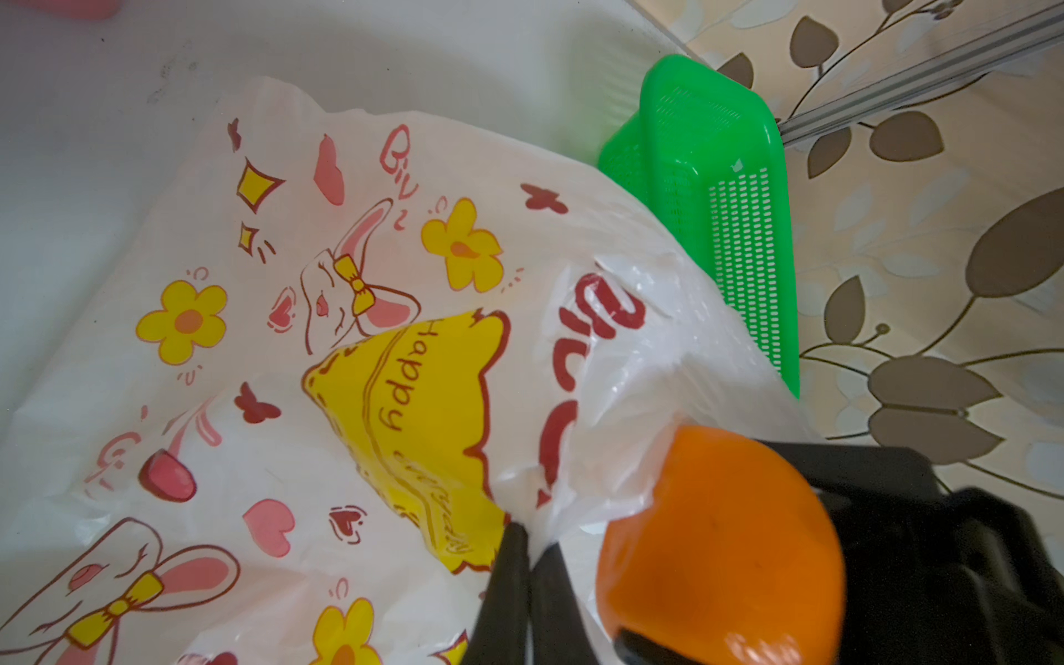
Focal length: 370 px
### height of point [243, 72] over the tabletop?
0 centimetres

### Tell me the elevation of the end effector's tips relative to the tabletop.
20 centimetres

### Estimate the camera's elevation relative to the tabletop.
28 centimetres

